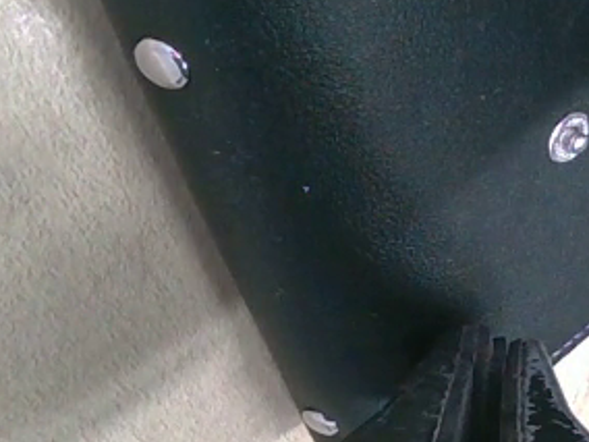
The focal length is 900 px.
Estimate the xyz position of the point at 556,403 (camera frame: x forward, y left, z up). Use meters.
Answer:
(0.103, -0.031, -0.022)

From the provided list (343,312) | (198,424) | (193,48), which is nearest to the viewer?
(193,48)

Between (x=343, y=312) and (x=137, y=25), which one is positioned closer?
(x=137, y=25)

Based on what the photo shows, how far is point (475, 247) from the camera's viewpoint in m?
0.14

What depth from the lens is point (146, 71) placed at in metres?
0.11

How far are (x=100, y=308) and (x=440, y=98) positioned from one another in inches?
2.26

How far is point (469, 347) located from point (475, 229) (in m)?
0.02

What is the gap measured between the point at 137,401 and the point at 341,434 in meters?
0.03

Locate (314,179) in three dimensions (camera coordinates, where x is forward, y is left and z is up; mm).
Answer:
(118, -3, 5)

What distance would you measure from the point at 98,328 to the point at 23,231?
20mm

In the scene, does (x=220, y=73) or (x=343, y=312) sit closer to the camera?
(x=220, y=73)

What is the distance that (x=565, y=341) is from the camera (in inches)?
6.53

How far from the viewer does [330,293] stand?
0.13 metres

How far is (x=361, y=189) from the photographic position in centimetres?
12.2

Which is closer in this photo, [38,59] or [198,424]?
[38,59]

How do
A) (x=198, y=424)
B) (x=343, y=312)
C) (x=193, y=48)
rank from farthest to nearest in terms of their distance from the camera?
(x=198, y=424)
(x=343, y=312)
(x=193, y=48)

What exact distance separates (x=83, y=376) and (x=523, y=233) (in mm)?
69

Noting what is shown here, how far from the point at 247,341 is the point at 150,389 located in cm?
1.7

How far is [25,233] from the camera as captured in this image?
0.419ft

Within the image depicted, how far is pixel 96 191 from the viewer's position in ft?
0.43

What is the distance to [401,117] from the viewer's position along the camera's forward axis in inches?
4.69

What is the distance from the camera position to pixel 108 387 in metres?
0.15

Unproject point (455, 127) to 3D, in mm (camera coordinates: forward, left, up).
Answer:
(125, -22, 13)
